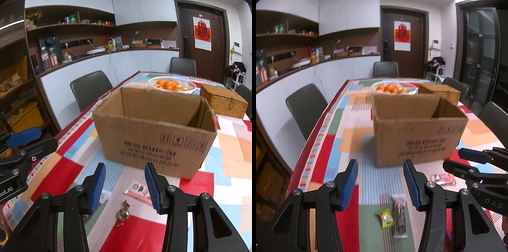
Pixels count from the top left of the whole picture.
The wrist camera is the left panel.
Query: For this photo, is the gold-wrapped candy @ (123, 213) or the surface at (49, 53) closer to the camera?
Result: the gold-wrapped candy @ (123, 213)
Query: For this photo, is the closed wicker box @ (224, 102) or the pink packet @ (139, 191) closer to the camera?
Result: the pink packet
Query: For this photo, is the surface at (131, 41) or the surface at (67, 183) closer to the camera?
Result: the surface at (67, 183)
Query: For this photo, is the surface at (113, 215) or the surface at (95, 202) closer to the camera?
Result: the surface at (95, 202)
